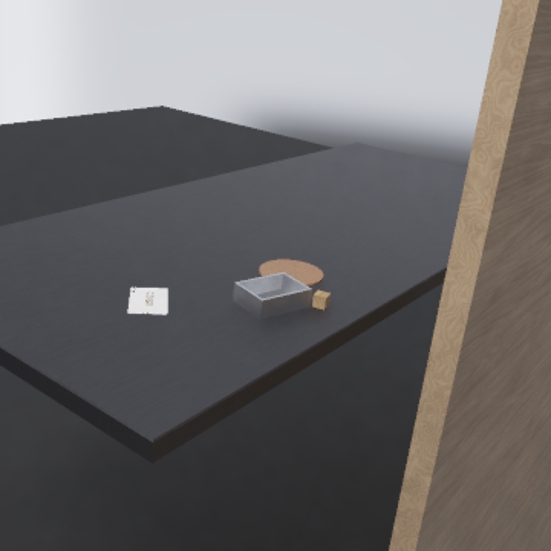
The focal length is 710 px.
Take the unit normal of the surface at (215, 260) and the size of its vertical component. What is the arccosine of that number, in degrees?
About 0 degrees
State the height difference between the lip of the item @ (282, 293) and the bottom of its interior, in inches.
About 1.0 inches
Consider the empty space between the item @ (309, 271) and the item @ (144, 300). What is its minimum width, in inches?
About 6.3 inches
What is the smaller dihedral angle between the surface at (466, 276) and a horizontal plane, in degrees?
About 90 degrees
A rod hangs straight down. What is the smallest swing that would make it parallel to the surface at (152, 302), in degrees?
About 90 degrees
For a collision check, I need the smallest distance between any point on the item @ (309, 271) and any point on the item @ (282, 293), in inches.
About 0.6 inches
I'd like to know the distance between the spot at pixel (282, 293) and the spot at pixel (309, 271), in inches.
About 4.1 inches
